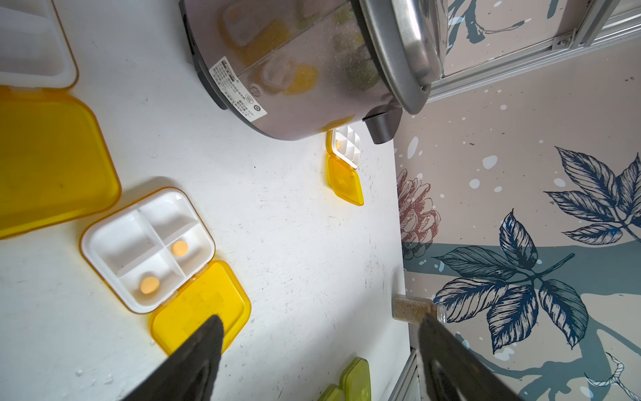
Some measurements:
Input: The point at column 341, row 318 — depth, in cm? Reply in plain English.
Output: The point at column 341, row 318 lies at roughly 37.7 cm from the camera.
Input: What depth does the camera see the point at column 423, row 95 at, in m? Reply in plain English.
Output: The point at column 423, row 95 lies at roughly 0.183 m from the camera.
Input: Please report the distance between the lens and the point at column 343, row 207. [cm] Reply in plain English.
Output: The point at column 343, row 207 is at a depth of 41.5 cm.
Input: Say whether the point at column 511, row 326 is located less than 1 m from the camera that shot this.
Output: yes
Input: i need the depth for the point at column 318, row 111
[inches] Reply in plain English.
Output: Looking through the camera, the point at column 318, row 111 is about 7.5 in away.
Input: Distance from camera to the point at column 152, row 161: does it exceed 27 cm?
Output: no
